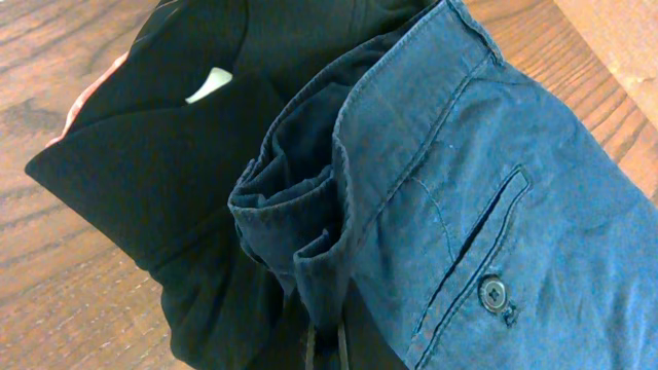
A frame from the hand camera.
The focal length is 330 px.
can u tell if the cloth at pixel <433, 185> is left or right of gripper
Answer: Right.
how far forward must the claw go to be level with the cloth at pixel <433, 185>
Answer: 9cm.
